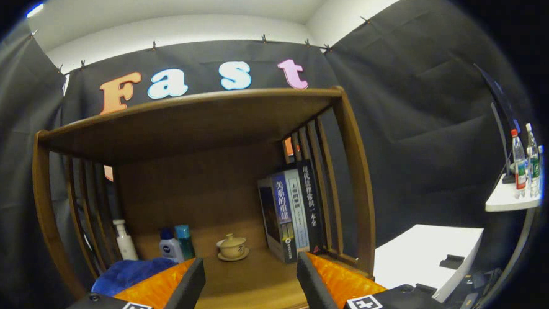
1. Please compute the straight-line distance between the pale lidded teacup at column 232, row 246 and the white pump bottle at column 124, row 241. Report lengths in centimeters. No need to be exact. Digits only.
31
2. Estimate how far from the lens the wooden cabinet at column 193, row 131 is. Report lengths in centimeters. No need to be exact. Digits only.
41
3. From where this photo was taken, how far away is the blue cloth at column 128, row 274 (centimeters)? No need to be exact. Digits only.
27
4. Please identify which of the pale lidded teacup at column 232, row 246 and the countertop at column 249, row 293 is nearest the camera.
countertop
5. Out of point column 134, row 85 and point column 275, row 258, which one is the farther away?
point column 134, row 85
